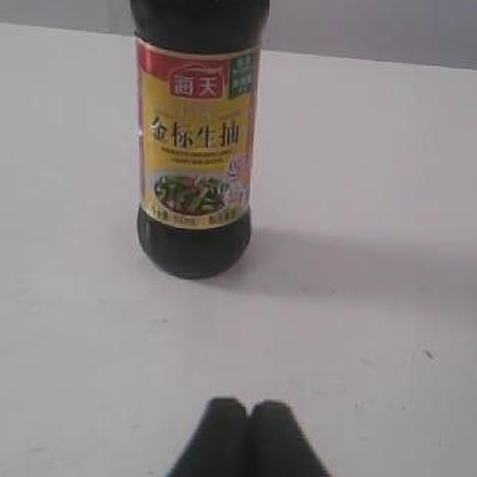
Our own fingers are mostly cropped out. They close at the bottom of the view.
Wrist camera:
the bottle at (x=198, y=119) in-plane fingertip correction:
0.020 m left, then 0.017 m up
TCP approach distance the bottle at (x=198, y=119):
0.241 m
